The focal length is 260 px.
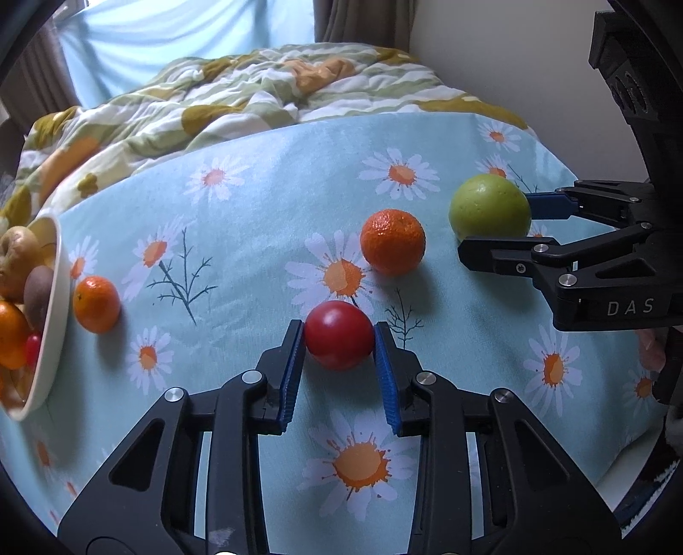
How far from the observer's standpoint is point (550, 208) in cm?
13.4

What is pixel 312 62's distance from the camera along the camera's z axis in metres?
0.717

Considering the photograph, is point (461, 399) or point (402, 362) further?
point (402, 362)

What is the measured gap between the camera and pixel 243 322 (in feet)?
0.440

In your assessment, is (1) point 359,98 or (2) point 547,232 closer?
(2) point 547,232

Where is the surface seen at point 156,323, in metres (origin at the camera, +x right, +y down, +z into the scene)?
(-0.113, 0.038, 0.129)

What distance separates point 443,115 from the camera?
0.244m

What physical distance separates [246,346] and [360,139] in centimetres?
18.5

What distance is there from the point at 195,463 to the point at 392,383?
0.225ft

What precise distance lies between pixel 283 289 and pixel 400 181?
11.6cm

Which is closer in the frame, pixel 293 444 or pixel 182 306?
pixel 293 444

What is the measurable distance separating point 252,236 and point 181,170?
11.2 centimetres

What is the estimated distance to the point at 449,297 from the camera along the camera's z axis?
145mm

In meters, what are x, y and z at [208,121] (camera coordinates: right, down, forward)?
(-0.299, -0.318, 0.484)

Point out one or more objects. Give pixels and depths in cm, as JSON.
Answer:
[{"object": "small red fruit", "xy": [339, 334], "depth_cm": 10.9}, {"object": "orange mandarin", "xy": [392, 247], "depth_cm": 12.9}]

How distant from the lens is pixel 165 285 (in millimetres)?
142

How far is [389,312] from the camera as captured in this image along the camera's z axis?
14.0 cm

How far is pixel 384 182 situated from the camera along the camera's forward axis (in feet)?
0.612
